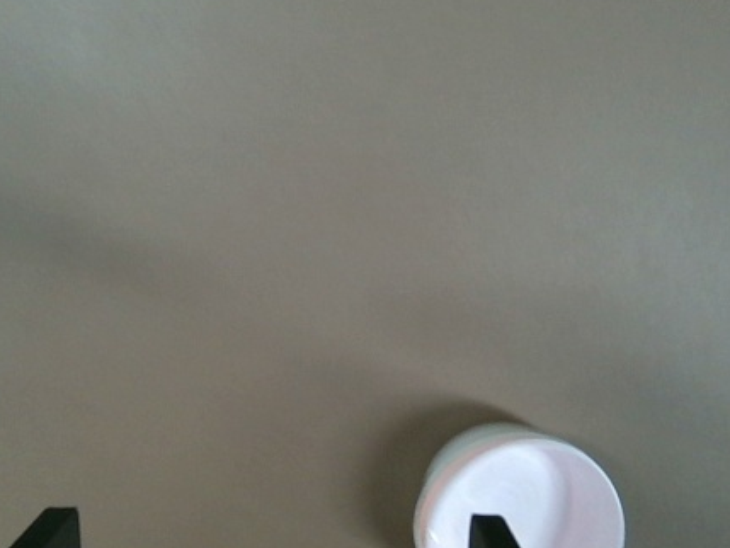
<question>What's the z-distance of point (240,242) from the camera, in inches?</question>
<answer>15.4 inches.</answer>
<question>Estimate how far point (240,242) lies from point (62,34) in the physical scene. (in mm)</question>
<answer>155 millimeters.</answer>
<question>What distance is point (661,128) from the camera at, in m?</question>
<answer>0.393 meters.</answer>
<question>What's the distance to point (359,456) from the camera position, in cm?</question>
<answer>41.4 centimeters.</answer>
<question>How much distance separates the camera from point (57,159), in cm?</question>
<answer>37.9 centimeters.</answer>
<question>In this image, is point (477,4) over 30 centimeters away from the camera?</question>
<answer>Yes.</answer>
